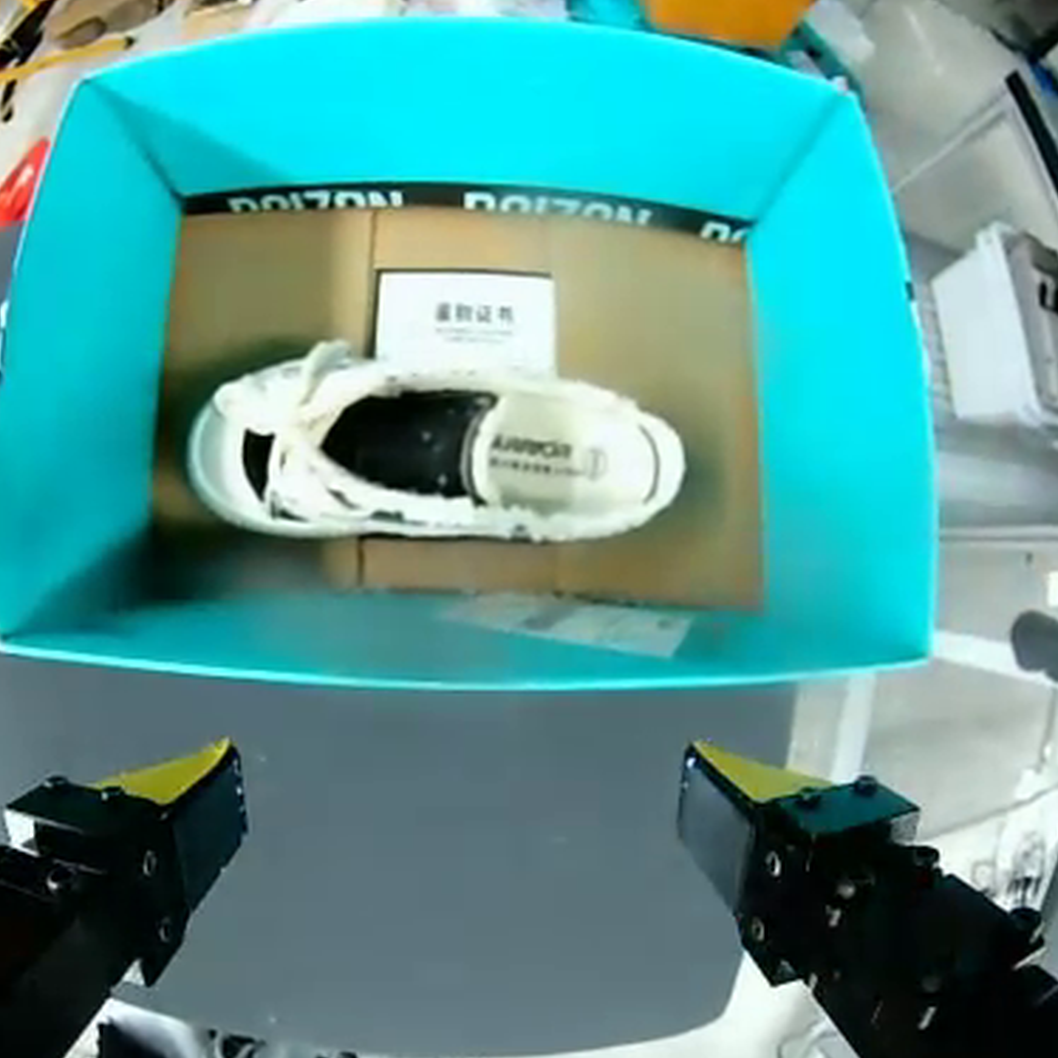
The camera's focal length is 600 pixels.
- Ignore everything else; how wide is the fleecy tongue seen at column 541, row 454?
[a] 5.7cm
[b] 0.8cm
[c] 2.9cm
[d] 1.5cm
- [a] 5.7cm
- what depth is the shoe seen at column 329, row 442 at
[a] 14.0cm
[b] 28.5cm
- [b] 28.5cm
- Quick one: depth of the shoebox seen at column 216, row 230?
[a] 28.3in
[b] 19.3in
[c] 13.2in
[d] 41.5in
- [c] 13.2in
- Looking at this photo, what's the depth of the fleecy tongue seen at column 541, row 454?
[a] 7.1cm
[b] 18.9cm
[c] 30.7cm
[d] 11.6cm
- [c] 30.7cm
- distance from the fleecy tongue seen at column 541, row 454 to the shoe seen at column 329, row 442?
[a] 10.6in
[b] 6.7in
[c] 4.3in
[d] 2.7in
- [c] 4.3in
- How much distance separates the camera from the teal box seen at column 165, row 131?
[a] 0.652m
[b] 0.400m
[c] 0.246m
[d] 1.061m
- [c] 0.246m
